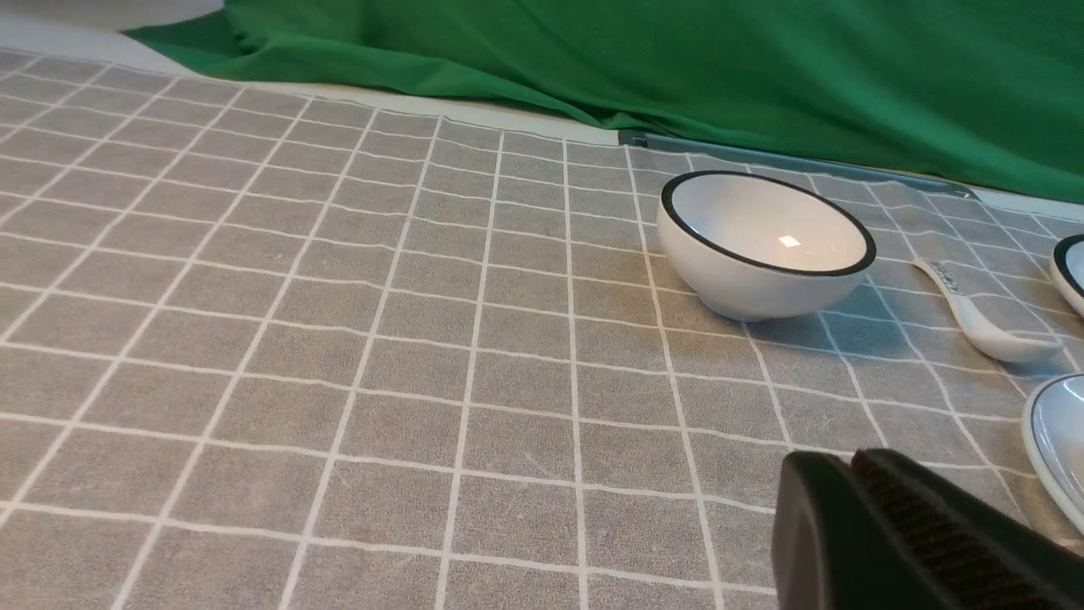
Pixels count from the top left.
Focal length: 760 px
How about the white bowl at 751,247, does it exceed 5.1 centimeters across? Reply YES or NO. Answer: YES
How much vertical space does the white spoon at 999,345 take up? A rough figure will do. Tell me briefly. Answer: Its top is 2 centimeters up.
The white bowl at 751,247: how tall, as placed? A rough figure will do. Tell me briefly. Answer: It's 5 centimeters tall.
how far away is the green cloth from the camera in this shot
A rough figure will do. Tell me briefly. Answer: Maybe 62 centimeters.
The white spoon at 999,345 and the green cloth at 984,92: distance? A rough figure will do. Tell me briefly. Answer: Roughly 30 centimeters in a straight line.
